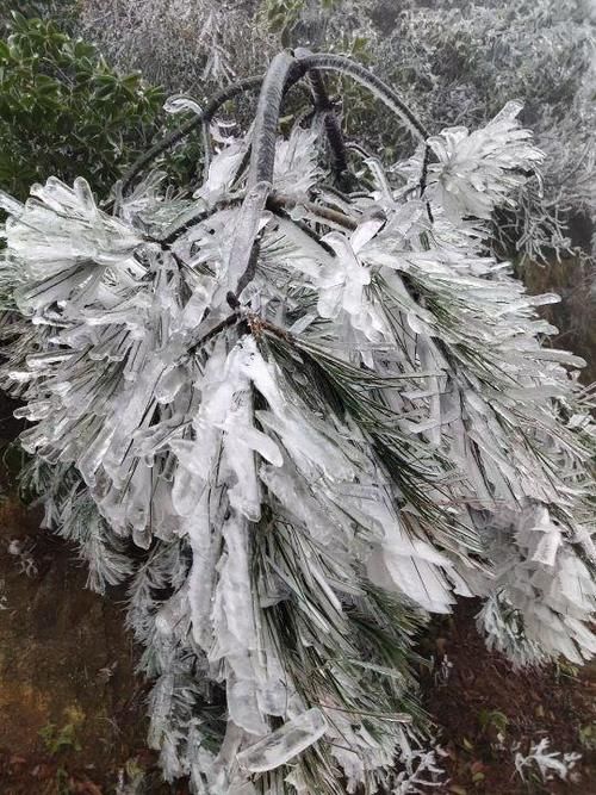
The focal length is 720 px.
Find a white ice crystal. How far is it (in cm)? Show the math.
Pixel: (480, 165)
Edges: (434, 202), (528, 130)
Apparent size = sqrt((528 - 434)^2 + (202 - 130)^2) = 118 px
Real size ≈ 12.9 cm
Depth = focal length * real size / apparent size = 720 * 12.9 / 118 = 78.7 cm
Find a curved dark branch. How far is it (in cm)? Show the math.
Pixel: (190, 126)
Edges: (120, 184), (261, 75)
Apparent size = sqrt((261 - 120)^2 + (184 - 75)^2) = 178 px
Real size ≈ 20.1 cm
Depth = focal length * real size / apparent size = 720 * 20.1 / 178 = 81.3 cm
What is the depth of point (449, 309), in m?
0.550
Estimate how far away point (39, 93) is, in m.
1.054
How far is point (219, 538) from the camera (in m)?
0.454
